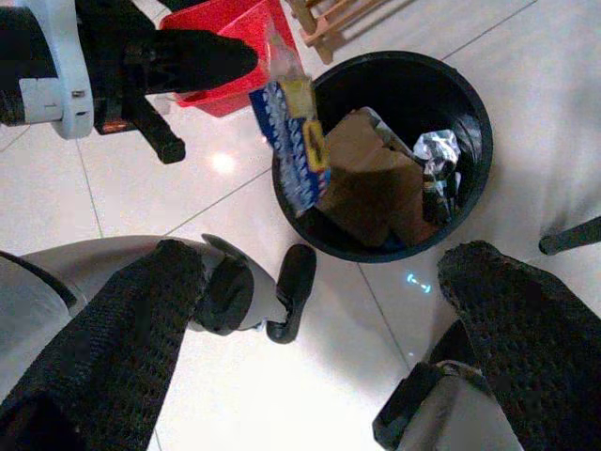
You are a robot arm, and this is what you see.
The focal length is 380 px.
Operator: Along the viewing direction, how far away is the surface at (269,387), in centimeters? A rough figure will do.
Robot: Around 70 cm.
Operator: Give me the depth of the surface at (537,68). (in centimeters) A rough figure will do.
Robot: The surface at (537,68) sits about 60 cm away.
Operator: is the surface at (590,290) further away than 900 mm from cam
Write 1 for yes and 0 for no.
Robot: 0
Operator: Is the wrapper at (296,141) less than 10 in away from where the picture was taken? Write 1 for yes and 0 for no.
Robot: 0
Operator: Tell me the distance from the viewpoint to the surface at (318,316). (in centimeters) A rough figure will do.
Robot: That's 68 cm.
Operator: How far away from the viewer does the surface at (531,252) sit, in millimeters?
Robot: 575 mm from the camera.
